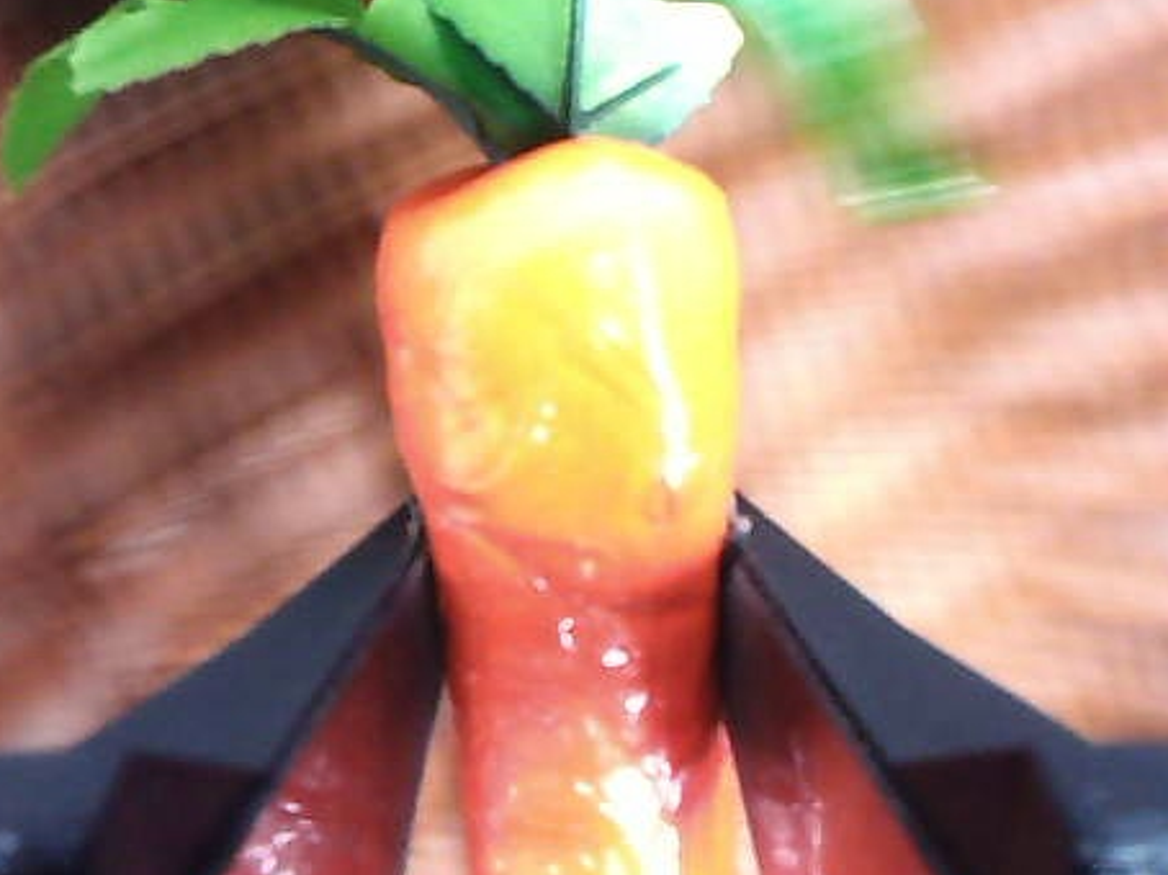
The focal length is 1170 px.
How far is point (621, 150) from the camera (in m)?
0.103
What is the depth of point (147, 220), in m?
0.165
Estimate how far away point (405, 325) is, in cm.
10.4
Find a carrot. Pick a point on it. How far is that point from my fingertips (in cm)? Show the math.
Where the fingertips would meet: pixel (577, 526), depth ≈ 13.3 cm
Carrot: pixel (554, 286), depth ≈ 9.9 cm
Forward = object depth - fingertip depth = 9.9 - 13.3 = -3.4 cm
Right of the fingertips ≈ -0.2 cm
Down from the fingertips ≈ -2.7 cm
Distance = √(forward² + right² + down²) = √((-3.4)² + (-0.2)² + (-2.7)²) = 4.3 cm
